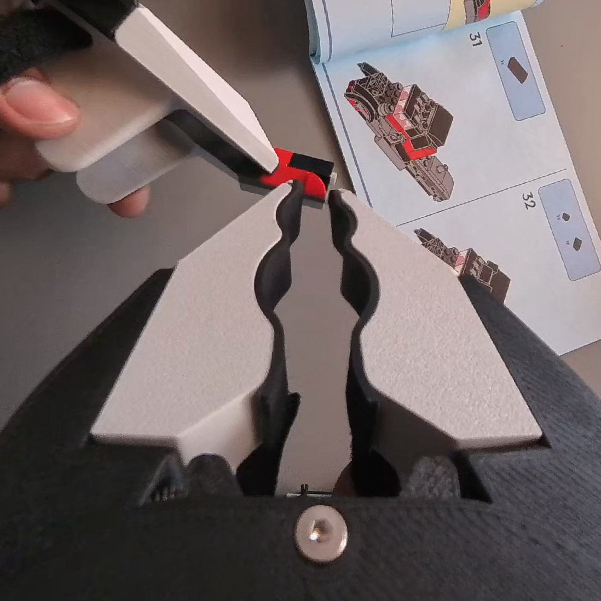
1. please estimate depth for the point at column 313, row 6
18.2 centimetres
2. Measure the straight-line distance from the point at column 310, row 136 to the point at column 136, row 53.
11.0 centimetres
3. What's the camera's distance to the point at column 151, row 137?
17.2 centimetres
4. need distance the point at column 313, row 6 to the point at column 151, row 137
9.5 centimetres
